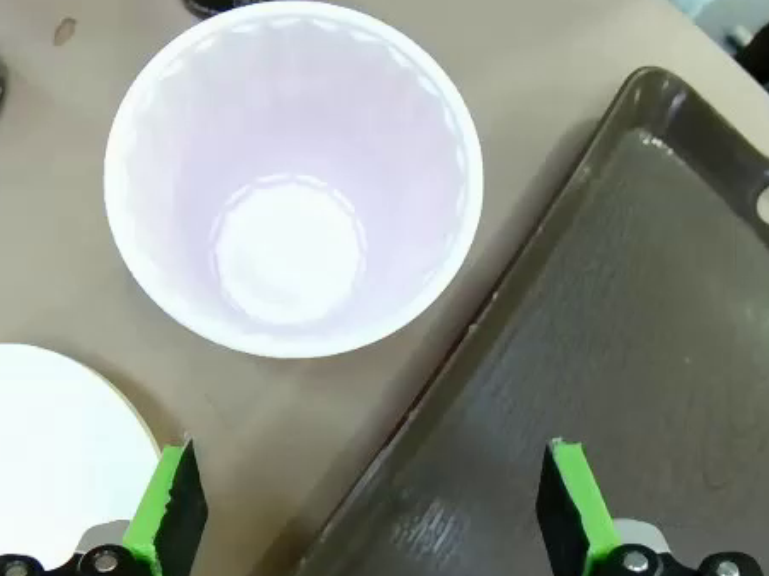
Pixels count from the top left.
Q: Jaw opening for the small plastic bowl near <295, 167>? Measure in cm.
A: Around 9.7 cm across.
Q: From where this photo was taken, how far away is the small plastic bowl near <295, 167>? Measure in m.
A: Somewhere near 0.241 m.
